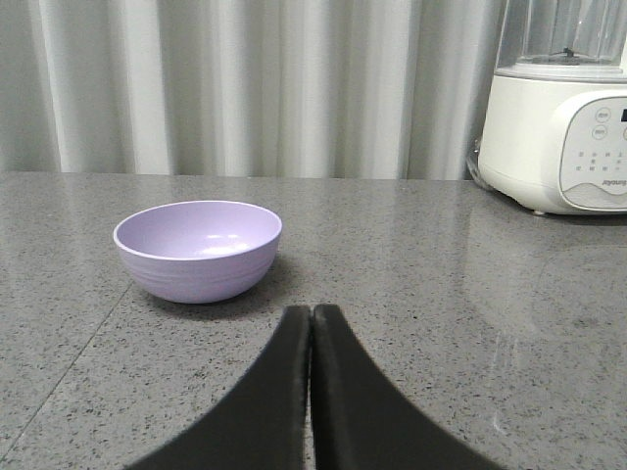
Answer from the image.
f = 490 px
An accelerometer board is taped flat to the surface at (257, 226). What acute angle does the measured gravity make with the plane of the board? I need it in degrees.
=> 20 degrees
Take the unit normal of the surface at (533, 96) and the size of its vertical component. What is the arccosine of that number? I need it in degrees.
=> 89 degrees
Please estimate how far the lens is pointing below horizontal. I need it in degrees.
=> 22 degrees
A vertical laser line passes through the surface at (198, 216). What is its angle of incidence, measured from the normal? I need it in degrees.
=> 68 degrees
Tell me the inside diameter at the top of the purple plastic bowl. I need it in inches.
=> 5 inches
